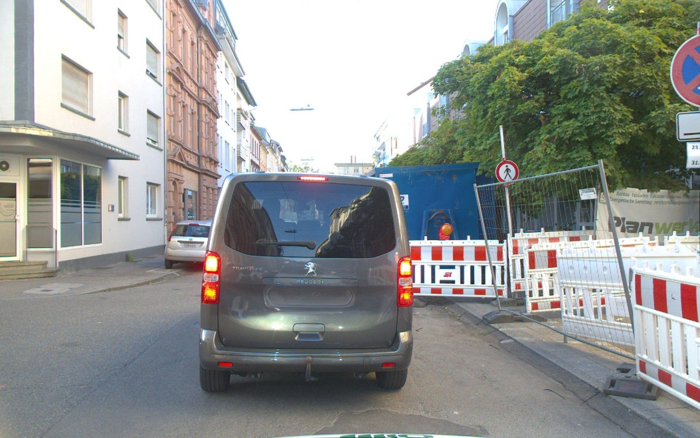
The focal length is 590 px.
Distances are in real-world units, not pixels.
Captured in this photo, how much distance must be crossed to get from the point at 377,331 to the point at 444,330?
3906 millimetres

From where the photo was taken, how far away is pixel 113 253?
64.3ft

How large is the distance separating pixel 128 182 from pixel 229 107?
2534 cm

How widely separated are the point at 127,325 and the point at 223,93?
35.8 meters

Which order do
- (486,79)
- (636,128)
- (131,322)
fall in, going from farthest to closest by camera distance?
(486,79), (636,128), (131,322)

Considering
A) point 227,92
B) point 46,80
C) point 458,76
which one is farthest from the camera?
point 227,92

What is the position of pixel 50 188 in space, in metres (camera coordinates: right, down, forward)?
(-10.01, -0.86, 19.33)

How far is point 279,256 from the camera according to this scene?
4.74 metres

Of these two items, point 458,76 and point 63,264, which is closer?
point 458,76

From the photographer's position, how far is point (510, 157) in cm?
1264

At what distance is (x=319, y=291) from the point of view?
477cm

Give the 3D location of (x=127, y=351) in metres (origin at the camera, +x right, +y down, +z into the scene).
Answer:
(-2.67, 1.51, 6.87)

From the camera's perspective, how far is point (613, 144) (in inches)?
373

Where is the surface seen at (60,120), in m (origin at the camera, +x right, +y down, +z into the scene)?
(-7.87, -2.42, 15.71)

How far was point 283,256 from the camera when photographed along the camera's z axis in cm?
475

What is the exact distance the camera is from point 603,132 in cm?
970

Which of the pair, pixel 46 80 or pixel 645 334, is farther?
pixel 46 80

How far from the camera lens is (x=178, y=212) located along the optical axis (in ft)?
93.5

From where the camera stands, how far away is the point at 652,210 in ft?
34.7

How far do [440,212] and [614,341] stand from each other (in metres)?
5.94

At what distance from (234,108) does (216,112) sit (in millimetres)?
11949

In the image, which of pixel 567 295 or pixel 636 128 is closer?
pixel 567 295

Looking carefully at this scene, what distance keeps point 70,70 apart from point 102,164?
306 cm
